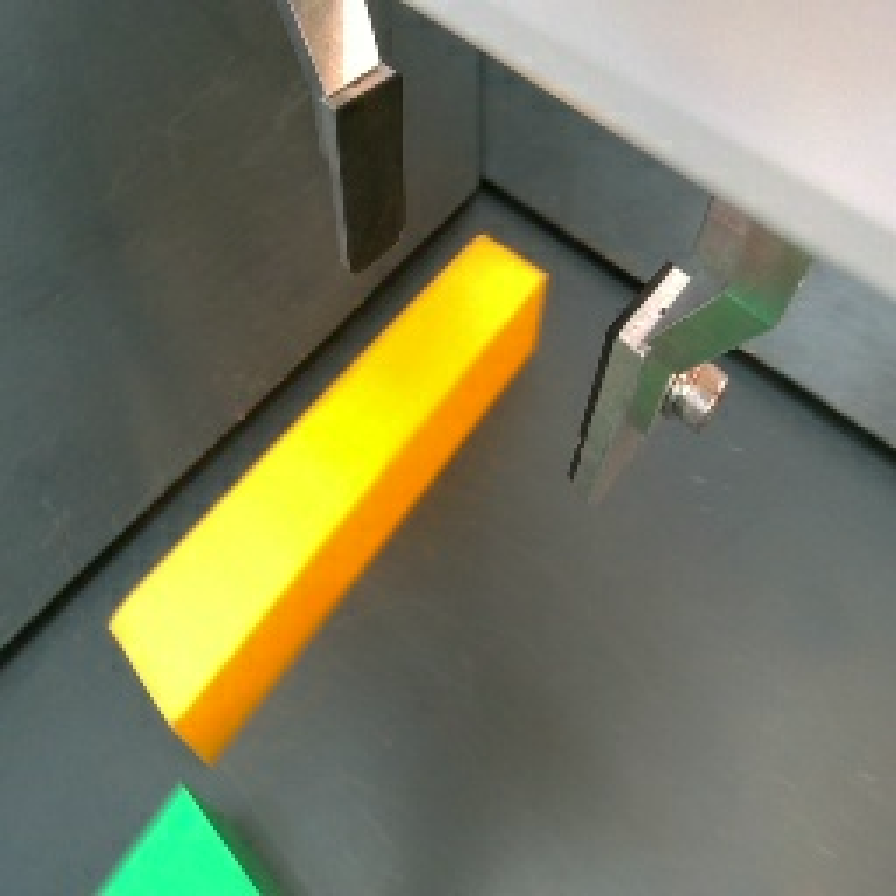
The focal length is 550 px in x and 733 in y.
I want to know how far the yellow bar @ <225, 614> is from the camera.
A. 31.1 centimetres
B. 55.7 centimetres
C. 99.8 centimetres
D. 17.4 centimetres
D.
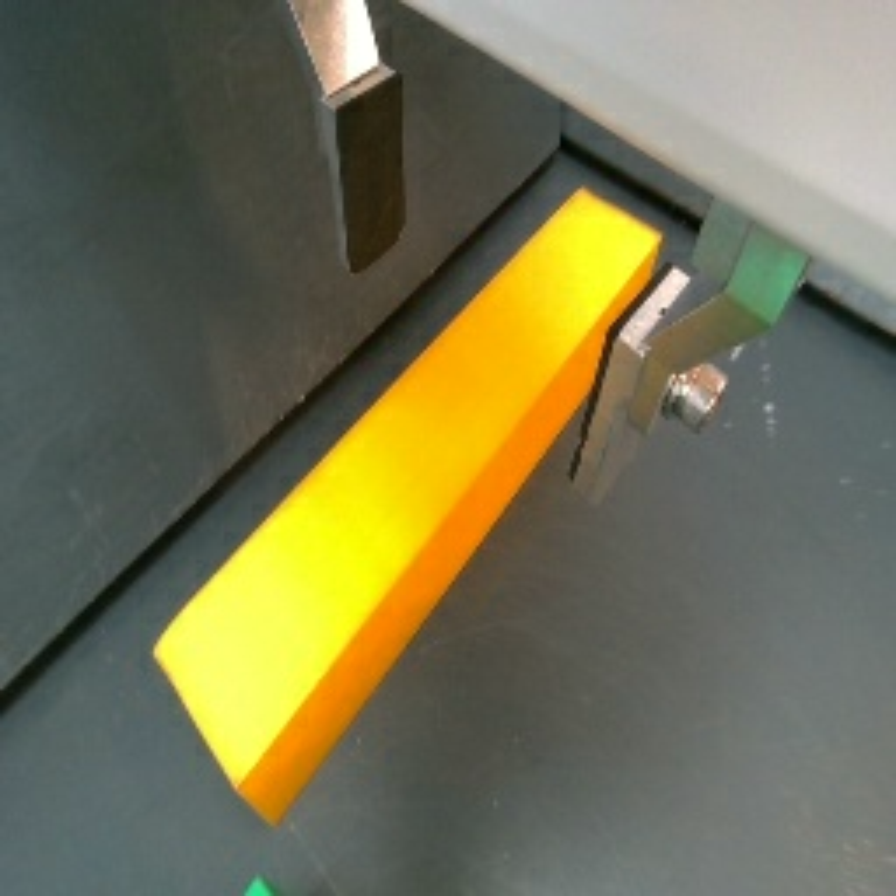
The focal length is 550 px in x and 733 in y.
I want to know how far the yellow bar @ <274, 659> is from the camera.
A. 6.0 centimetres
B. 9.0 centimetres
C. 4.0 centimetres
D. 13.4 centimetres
D.
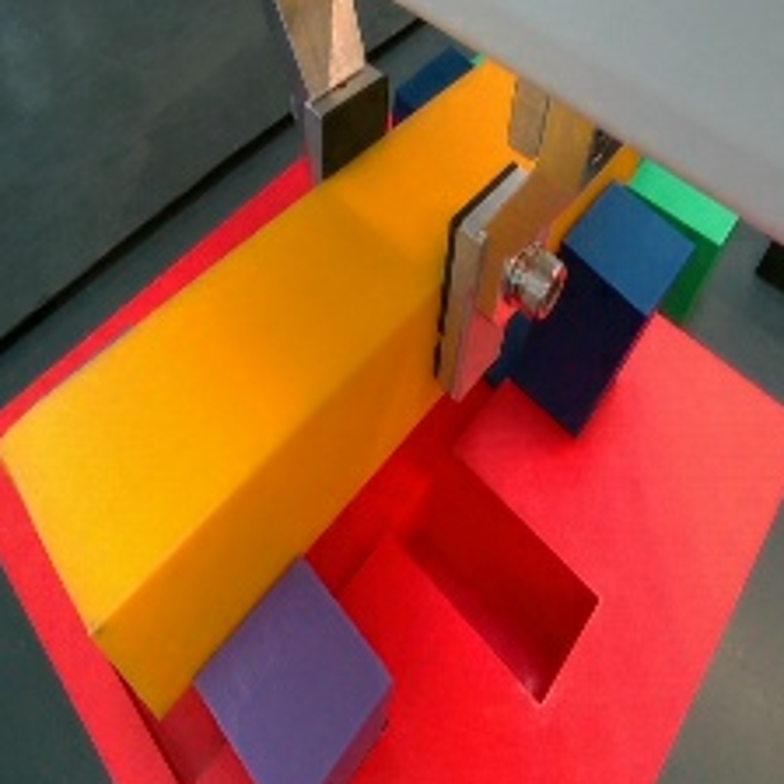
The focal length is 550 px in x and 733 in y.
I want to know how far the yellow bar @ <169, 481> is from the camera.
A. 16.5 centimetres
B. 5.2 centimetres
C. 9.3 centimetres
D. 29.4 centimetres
C.
